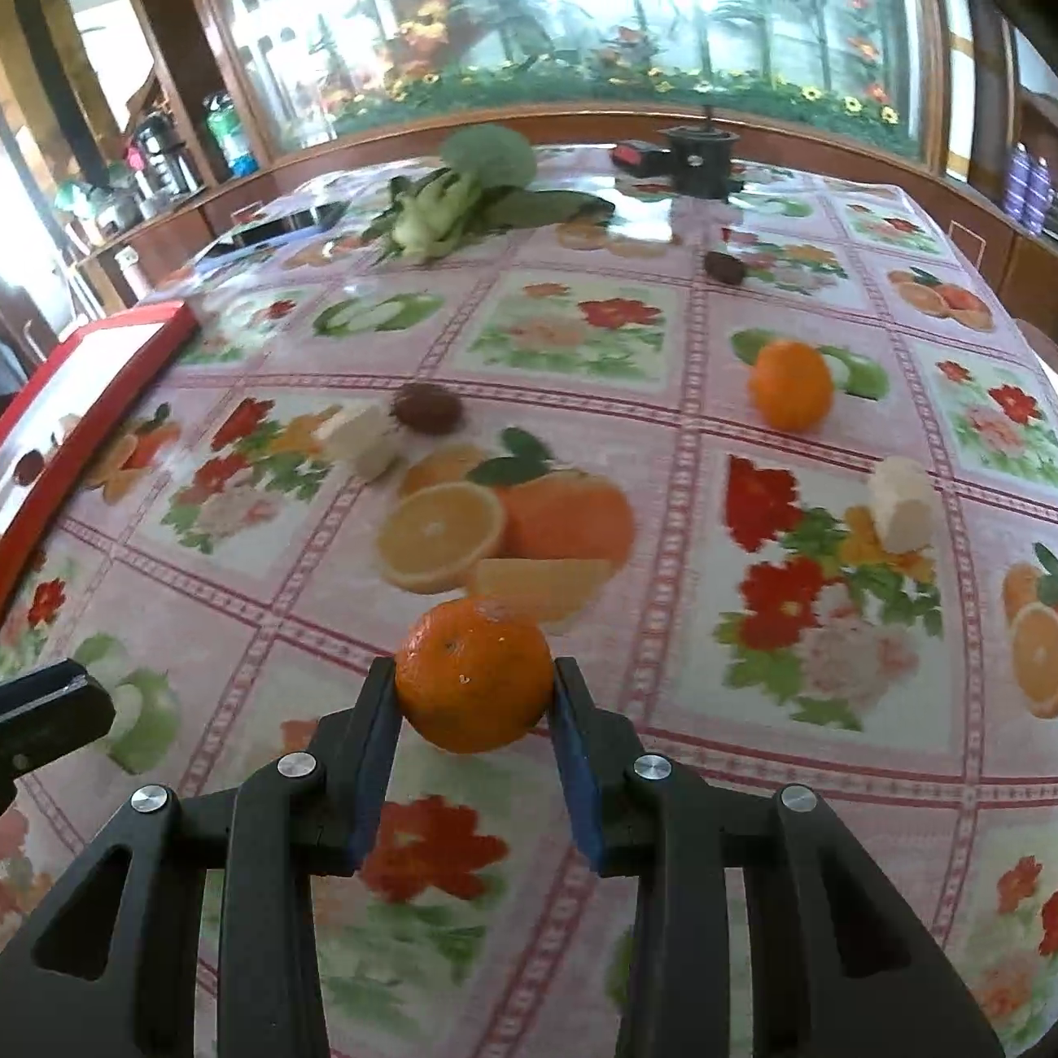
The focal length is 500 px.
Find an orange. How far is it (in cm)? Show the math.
Location: (474, 670)
Edge pixels: (406, 637), (539, 718)
Size in the image = sqrt((539 - 406)^2 + (718 - 637)^2) = 156 px
True size: about 3.4 cm
Distance from the camera = focal length * true size / size in the image = 500 * 3.4 / 156 = 10.9 cm
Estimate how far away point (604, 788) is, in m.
0.07
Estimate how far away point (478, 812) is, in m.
0.12
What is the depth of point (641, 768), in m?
0.08
